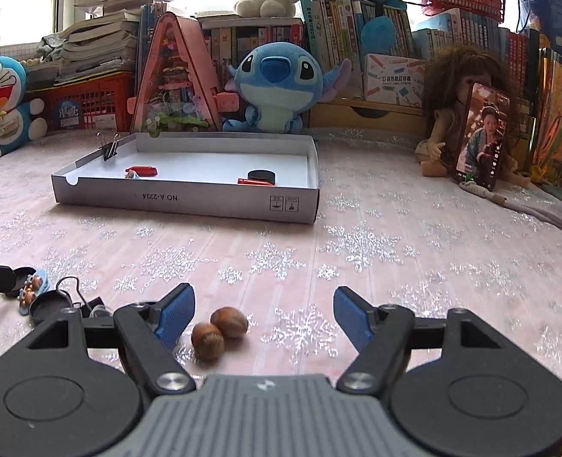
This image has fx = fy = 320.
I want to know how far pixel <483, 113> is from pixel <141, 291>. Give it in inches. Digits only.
20.3

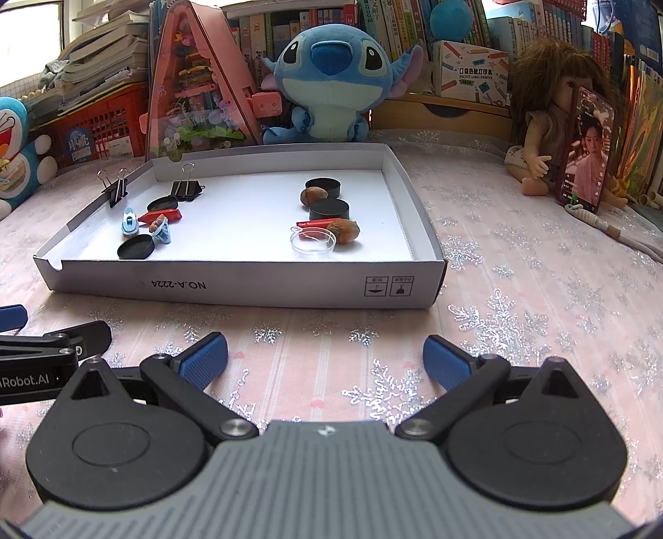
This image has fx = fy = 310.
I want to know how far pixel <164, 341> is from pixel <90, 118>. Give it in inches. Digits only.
21.6

